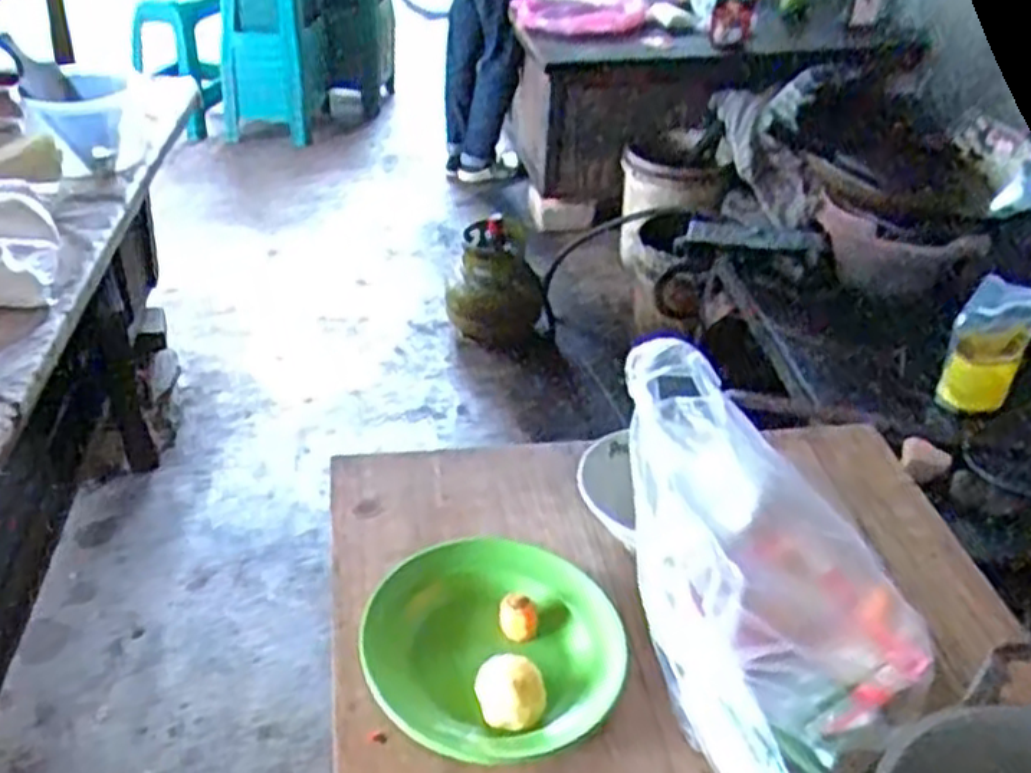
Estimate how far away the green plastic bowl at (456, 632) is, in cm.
81.7
